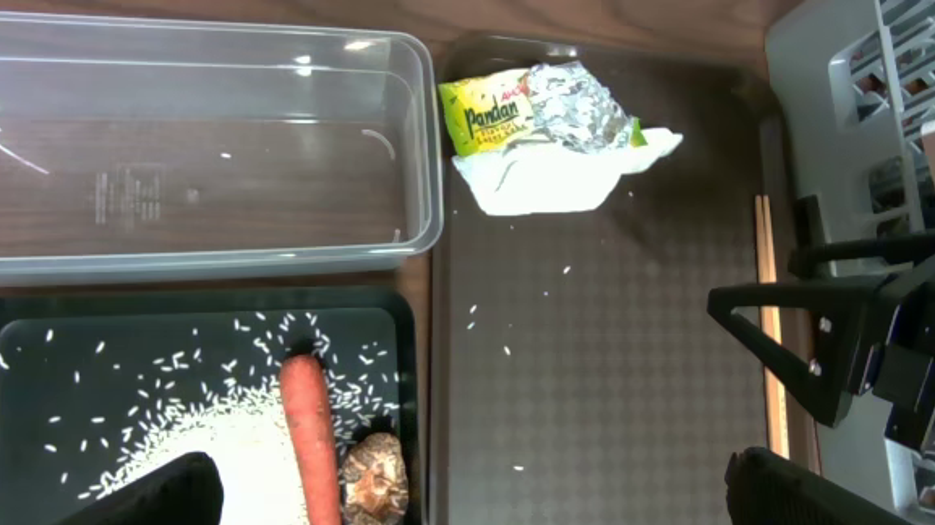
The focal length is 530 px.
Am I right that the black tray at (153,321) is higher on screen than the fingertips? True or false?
True
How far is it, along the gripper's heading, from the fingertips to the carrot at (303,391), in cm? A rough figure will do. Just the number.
20
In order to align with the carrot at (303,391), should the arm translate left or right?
left
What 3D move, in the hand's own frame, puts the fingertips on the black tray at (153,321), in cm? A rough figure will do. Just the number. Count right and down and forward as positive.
-21, 10, 23
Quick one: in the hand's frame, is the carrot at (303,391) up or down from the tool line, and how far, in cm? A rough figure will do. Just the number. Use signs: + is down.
13
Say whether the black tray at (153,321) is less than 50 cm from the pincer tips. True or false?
True
